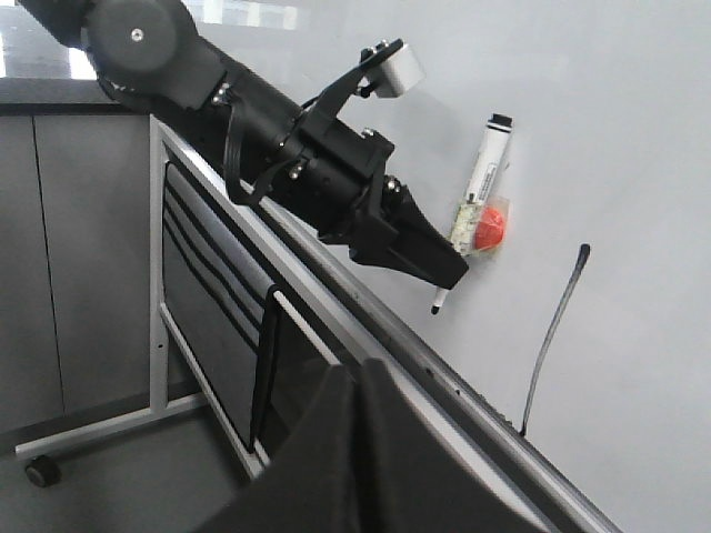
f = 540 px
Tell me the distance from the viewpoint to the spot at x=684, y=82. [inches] 9.9 inches
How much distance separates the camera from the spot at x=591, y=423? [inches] 12.6 inches
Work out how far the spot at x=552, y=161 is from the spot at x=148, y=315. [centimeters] 100.9 centimeters
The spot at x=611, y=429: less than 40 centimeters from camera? yes
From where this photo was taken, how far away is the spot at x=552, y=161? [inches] 12.3 inches
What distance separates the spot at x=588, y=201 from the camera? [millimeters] 298 millimeters
